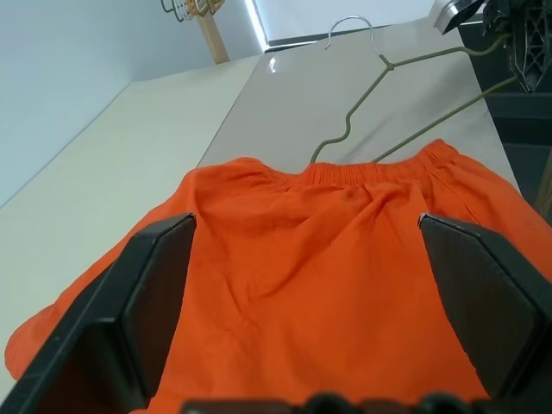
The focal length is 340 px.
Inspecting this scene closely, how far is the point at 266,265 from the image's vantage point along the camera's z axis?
1.021 feet

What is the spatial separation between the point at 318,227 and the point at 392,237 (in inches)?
2.58

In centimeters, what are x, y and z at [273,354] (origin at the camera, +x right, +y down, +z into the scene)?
(0.0, 11.1, 25.4)

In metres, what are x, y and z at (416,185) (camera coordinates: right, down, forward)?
(0.135, -0.020, 0.325)

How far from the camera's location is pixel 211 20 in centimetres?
80.7

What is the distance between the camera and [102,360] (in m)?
0.062

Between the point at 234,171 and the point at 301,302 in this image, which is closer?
the point at 301,302

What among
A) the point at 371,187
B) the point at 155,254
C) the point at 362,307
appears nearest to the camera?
the point at 155,254

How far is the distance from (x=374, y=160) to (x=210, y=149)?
0.865 ft

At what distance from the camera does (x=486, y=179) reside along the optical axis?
0.297 meters

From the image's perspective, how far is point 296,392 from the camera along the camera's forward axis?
0.757 ft

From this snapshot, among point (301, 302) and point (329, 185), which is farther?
point (329, 185)

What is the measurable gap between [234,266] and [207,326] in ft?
0.193

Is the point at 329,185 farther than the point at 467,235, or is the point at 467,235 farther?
the point at 329,185

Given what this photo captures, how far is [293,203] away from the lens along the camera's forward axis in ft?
1.160

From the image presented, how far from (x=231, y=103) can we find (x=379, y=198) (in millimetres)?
412

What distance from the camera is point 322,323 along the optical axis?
0.261m

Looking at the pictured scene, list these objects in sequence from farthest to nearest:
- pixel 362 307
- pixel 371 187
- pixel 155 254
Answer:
pixel 371 187 > pixel 362 307 > pixel 155 254

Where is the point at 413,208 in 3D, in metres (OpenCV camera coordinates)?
(0.123, 0.002, 0.302)

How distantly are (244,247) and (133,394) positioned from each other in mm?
265

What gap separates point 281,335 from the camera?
10.38 inches

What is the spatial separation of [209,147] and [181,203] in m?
0.191

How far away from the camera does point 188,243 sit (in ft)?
0.325
